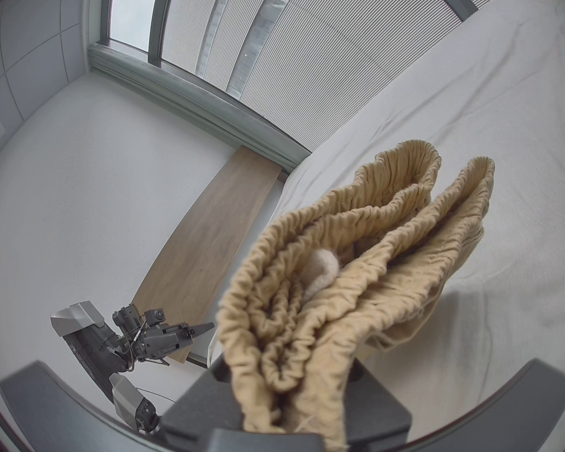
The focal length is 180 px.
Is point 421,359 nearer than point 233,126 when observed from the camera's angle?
Yes

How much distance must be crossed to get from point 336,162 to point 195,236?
0.862m

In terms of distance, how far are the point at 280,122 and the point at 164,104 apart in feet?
3.327

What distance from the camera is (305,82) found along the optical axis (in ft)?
3.041

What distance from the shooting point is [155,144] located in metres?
1.106

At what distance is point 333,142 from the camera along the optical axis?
918mm

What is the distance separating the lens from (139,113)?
1.093 metres

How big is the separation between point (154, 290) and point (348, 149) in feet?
3.843

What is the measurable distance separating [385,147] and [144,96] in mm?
1901

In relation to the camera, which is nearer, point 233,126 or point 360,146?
point 360,146

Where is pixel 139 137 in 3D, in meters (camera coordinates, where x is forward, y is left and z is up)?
(1.059, 1.083, 0.661)

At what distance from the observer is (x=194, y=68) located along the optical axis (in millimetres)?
1041

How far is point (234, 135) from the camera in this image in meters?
1.265

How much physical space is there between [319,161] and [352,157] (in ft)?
1.163

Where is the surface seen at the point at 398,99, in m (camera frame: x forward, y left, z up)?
(0.498, -0.424, 0.461)

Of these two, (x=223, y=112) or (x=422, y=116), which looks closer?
(x=422, y=116)

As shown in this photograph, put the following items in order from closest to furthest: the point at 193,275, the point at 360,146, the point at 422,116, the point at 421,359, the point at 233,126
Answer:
1. the point at 421,359
2. the point at 422,116
3. the point at 360,146
4. the point at 193,275
5. the point at 233,126

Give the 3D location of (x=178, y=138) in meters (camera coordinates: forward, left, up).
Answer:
(1.205, 0.815, 0.674)

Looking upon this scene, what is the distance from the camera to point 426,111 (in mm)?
334

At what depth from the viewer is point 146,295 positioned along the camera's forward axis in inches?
31.26

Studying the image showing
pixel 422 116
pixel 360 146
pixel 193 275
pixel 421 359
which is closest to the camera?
pixel 421 359

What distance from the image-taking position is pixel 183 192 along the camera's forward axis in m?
1.107

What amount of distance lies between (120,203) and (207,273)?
2.395 feet
